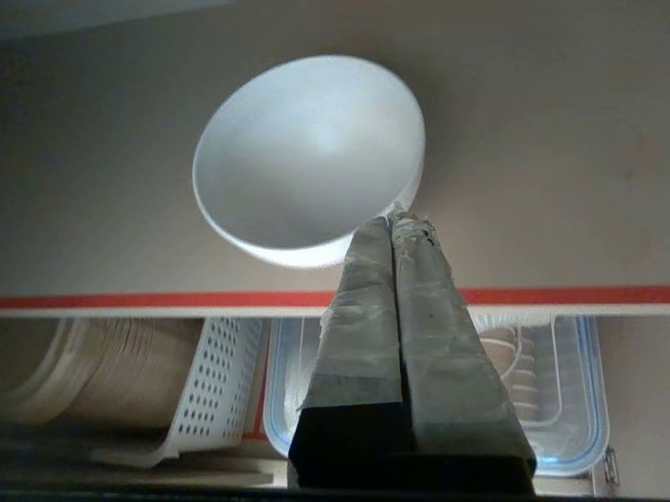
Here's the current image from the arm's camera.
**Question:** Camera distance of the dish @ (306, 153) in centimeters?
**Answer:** 27.7 cm

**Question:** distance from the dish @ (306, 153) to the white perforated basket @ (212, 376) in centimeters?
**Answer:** 37.1 cm

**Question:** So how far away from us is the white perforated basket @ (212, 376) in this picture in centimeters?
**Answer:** 55.1 cm

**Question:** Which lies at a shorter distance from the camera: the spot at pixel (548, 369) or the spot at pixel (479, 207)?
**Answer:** the spot at pixel (479, 207)

